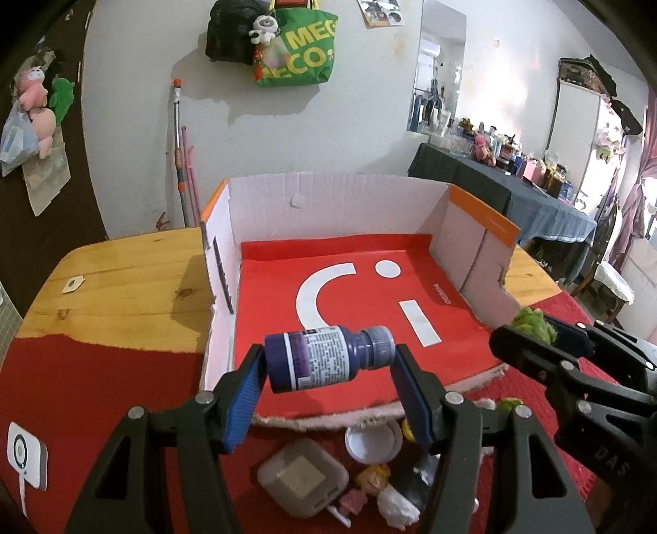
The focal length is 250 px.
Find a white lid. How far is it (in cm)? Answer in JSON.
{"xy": [371, 442], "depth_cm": 15.4}
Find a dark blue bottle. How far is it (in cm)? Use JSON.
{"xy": [324, 358], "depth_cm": 9.9}
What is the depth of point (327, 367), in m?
0.099
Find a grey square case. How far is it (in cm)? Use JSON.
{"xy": [302, 481], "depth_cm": 12.0}
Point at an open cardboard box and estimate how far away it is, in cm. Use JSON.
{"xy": [328, 192], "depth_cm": 27.7}
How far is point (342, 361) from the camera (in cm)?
10.0
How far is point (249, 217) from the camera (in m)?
0.269
